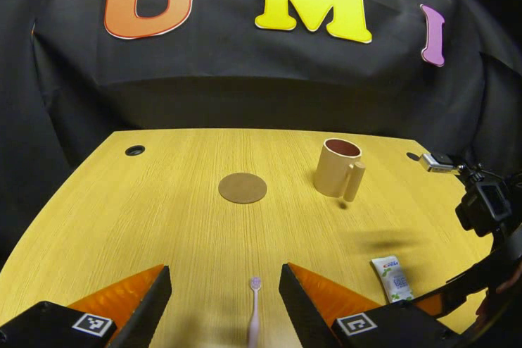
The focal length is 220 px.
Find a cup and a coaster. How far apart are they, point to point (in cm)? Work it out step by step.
Cup: at (338, 168), depth ~ 37.8 cm
Coaster: at (241, 189), depth ~ 43.9 cm
Gap across the image ~ 18.0 cm
Depth gap = 43.9 - 37.8 = 6.1 cm
Total distance = sqrt(gap across the image**2 + depth gap**2) = sqrt(18.0**2 + 6.1**2) = 19.0 cm
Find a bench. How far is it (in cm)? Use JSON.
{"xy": [119, 218], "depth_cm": 35.9}
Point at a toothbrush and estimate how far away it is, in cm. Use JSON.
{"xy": [252, 334], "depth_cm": 19.9}
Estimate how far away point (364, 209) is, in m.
0.381
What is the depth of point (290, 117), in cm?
69.1
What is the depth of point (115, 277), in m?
0.257
